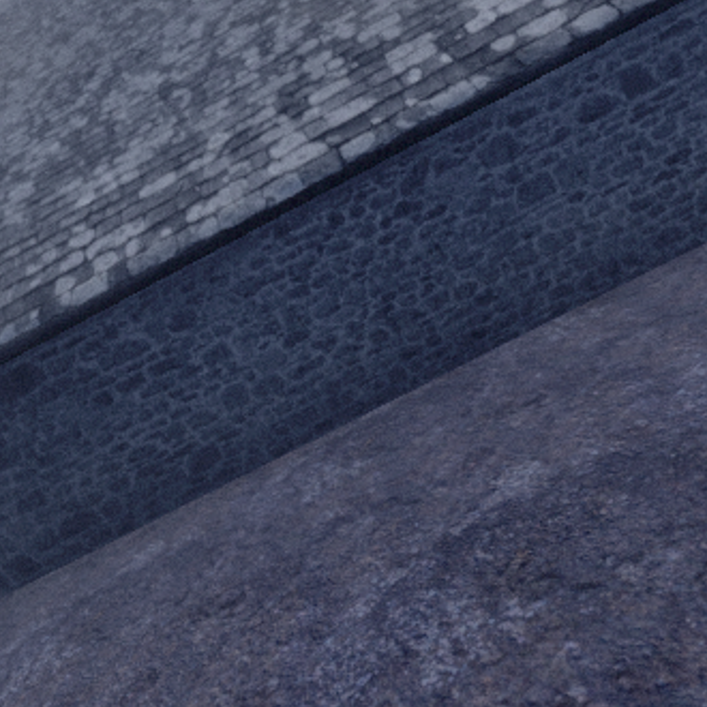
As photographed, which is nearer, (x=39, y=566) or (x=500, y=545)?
(x=500, y=545)

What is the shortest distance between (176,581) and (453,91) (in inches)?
242

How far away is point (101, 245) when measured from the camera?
8.61m

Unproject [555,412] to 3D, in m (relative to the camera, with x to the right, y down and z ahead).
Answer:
(1.83, 0.50, 6.33)

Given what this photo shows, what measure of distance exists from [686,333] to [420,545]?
3.23m

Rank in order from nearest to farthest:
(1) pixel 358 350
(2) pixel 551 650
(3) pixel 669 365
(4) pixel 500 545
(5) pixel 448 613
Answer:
(2) pixel 551 650 < (5) pixel 448 613 < (4) pixel 500 545 < (3) pixel 669 365 < (1) pixel 358 350

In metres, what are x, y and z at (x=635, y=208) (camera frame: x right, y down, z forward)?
(3.41, -1.79, 8.23)

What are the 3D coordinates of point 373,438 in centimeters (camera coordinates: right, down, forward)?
(23, 92, 794)

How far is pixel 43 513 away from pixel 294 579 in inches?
186

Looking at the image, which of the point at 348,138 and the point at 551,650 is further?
the point at 348,138

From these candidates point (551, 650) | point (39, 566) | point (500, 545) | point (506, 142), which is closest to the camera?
point (551, 650)

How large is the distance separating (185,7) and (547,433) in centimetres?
898

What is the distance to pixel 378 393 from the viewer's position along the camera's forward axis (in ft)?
28.7

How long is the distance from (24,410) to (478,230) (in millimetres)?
6124

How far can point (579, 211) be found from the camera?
8223 mm

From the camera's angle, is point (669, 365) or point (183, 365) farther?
point (183, 365)

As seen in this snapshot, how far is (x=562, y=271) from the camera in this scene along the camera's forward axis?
8.41 meters

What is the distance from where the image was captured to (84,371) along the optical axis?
861cm

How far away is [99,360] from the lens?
8.58 m

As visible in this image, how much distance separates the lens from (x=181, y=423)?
881 cm

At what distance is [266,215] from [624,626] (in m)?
5.76

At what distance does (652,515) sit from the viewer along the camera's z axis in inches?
176

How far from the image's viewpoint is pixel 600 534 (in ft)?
14.9
